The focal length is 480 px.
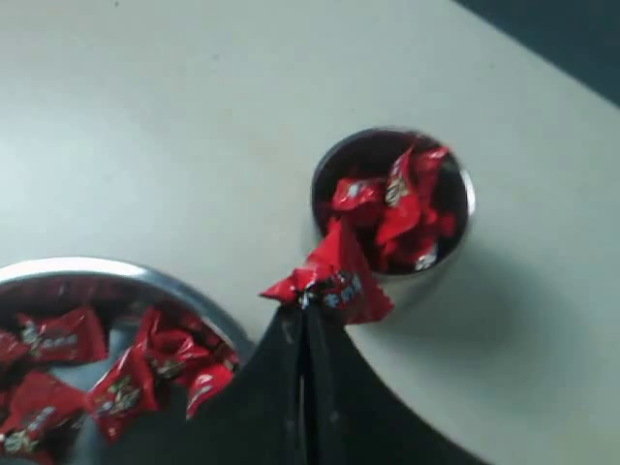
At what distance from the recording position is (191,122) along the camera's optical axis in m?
0.296

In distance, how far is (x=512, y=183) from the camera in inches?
10.88

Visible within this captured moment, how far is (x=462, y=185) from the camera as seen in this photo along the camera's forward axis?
0.190 meters

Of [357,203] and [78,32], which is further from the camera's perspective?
[78,32]

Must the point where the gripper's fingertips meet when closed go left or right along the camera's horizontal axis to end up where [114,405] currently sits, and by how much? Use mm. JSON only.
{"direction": "left", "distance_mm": 86}

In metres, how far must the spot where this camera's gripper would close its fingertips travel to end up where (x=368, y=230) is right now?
0.080

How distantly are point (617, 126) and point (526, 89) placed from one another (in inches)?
2.22

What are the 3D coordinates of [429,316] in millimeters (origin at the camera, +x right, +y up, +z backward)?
(63, -54, -248)

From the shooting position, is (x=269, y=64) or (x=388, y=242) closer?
(x=388, y=242)

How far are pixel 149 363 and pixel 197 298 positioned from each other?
0.136 feet

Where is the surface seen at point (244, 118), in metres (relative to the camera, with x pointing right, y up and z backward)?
(-0.040, 0.058, -0.297)

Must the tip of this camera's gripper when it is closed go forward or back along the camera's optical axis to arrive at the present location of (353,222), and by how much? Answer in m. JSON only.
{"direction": "forward", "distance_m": 0.071}

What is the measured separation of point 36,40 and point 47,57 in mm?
18

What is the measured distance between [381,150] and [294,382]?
141 millimetres

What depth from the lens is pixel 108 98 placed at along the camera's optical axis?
305 mm

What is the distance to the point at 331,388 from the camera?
0.079 m

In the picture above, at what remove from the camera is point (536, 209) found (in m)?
0.270

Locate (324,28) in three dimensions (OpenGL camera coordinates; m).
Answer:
(0.010, 0.124, -0.324)

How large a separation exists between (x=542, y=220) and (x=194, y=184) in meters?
0.199

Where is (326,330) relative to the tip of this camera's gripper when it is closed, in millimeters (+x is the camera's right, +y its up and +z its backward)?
(4, 7, 21)

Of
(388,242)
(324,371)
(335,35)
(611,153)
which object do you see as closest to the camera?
(324,371)

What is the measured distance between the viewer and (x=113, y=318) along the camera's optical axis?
0.237 meters

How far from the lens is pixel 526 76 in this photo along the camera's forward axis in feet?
0.999

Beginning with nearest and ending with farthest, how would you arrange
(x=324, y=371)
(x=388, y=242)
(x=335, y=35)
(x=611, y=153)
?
(x=324, y=371) → (x=388, y=242) → (x=611, y=153) → (x=335, y=35)

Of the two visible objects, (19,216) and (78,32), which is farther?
(78,32)

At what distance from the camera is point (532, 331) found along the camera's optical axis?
244 millimetres

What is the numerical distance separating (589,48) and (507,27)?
0.054 meters
